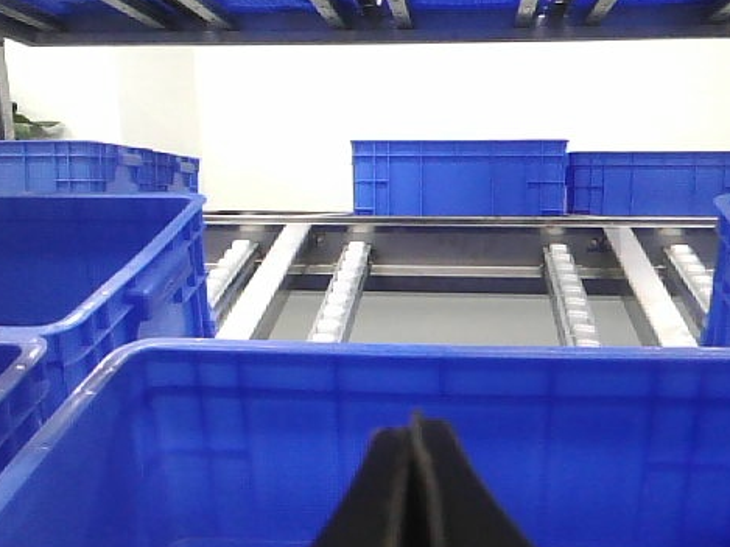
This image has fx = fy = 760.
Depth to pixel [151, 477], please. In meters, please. 0.536 m
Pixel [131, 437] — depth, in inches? 20.1 in
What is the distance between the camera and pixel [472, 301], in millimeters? 1107 mm
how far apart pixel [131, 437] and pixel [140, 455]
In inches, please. 0.8 in
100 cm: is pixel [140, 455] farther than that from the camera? Nope
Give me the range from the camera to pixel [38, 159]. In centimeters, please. 162.1 cm
